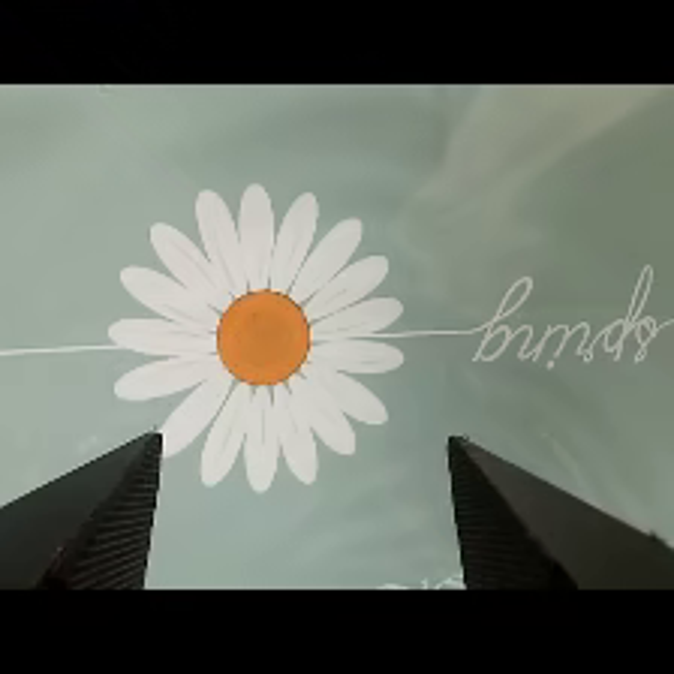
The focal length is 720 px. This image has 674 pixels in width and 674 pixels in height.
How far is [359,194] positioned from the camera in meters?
0.29

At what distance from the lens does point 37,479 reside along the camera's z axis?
0.27 m

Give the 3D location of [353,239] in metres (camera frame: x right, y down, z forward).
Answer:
(0.016, -0.045, 0.296)

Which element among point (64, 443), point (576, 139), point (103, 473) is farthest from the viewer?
point (576, 139)

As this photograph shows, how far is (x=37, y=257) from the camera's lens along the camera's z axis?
0.857 feet

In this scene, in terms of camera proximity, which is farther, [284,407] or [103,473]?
[284,407]

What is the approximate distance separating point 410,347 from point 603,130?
13.4cm

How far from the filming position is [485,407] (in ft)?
1.05

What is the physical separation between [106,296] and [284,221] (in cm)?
7.5

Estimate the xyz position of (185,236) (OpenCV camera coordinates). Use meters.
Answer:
(-0.049, -0.043, 0.276)

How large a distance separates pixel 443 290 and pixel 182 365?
0.12 m

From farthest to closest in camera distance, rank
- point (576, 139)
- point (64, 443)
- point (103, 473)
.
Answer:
point (576, 139)
point (64, 443)
point (103, 473)

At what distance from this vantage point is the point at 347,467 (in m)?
0.30

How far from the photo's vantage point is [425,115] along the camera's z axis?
0.987 ft

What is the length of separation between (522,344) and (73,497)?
263 millimetres

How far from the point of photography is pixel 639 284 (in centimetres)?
33.8

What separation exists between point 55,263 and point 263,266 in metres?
0.08

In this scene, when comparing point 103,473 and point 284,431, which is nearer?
point 103,473

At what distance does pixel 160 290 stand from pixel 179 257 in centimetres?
1.4

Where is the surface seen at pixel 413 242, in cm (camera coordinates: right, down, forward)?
(4.2, -4.5, 30.4)

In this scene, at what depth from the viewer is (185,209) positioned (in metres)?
0.28

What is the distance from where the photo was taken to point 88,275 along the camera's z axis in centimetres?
26.7

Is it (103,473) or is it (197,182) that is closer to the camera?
(103,473)
